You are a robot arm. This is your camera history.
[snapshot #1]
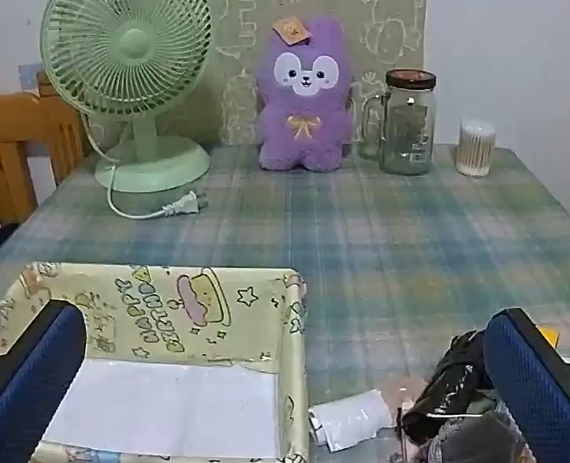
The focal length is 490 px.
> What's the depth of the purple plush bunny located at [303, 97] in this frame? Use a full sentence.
The purple plush bunny located at [303, 97] is at a depth of 646 mm.
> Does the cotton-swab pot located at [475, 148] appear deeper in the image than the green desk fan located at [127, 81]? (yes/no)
yes
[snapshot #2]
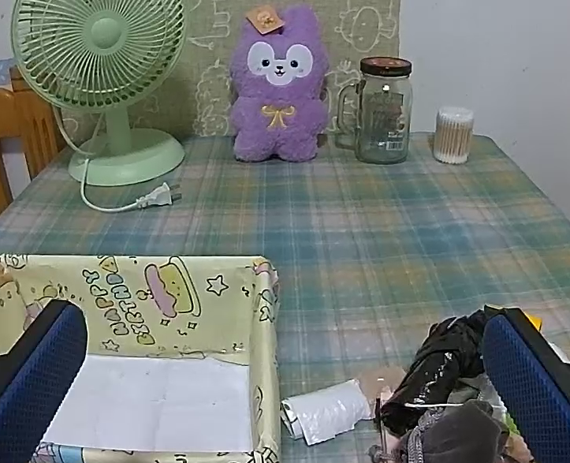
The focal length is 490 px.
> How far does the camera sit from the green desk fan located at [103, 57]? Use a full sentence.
The distance from the camera to the green desk fan located at [103, 57] is 495 mm.
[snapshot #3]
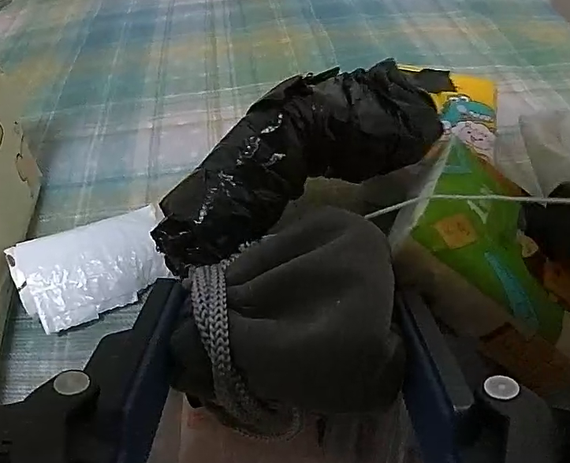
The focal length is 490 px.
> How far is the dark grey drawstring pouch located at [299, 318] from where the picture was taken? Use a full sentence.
Along the camera's viewing axis, the dark grey drawstring pouch located at [299, 318] is 102 mm out.
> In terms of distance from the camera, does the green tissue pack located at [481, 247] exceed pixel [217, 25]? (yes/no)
no
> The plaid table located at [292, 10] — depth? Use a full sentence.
In this image, the depth of the plaid table located at [292, 10] is roughly 312 mm.
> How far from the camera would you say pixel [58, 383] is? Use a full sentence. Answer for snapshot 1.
The camera depth at pixel [58, 383] is 93 mm.
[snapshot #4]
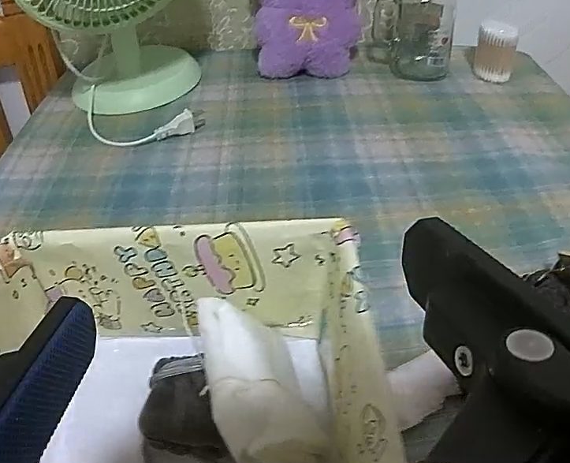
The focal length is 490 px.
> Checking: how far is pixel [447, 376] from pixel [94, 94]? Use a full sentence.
From pixel [447, 376] to pixel [94, 94] it is 496 mm.
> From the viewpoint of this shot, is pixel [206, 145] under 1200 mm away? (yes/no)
yes
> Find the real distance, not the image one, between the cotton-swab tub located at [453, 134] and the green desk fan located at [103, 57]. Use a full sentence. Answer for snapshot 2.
The real-world distance between the cotton-swab tub located at [453, 134] and the green desk fan located at [103, 57] is approximately 475 mm.
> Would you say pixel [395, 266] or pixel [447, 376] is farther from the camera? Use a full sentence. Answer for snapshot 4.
Ranking pixel [395, 266] and pixel [447, 376] by depth, the farther comes out as pixel [395, 266].
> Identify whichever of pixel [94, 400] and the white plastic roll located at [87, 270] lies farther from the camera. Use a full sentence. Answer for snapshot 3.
Of pixel [94, 400] and the white plastic roll located at [87, 270], the one sitting further away is the white plastic roll located at [87, 270].
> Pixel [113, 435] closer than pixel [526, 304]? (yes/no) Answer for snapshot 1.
yes
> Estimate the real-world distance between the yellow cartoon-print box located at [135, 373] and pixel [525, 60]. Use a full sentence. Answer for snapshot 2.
Taking depth into account, the yellow cartoon-print box located at [135, 373] and pixel [525, 60] are 744 mm apart.
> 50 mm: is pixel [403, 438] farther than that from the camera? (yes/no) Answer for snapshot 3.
yes
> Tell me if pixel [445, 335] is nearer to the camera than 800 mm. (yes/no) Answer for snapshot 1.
yes
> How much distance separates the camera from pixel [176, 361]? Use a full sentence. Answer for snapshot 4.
Pixel [176, 361] is at a depth of 252 mm.
